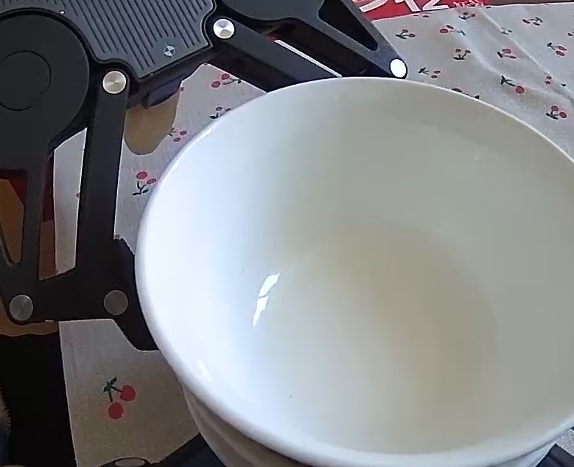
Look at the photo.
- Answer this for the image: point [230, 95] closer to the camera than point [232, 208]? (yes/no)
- No.
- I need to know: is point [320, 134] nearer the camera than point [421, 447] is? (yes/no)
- No.
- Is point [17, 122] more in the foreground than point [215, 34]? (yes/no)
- Yes.
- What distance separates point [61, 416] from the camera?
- ~0.316 m.
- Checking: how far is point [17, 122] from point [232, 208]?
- ~0.070 m.
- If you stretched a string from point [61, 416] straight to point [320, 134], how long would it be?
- ~0.271 m.
